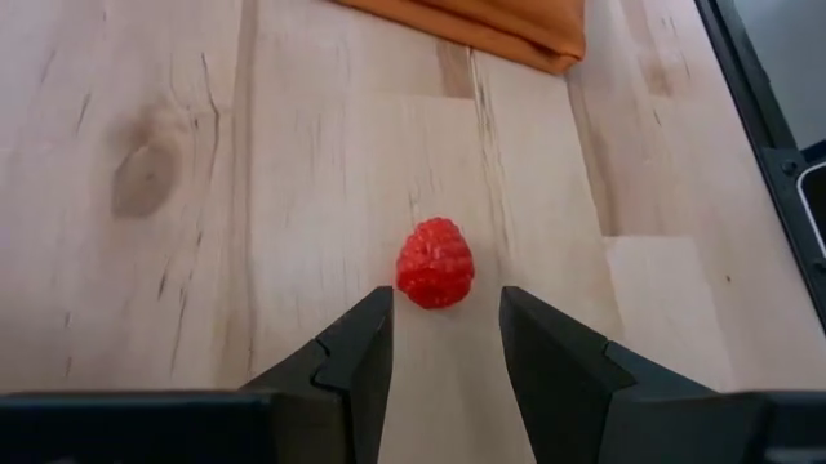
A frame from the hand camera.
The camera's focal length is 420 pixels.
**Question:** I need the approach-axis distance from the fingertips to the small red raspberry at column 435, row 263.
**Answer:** 0.6 inches

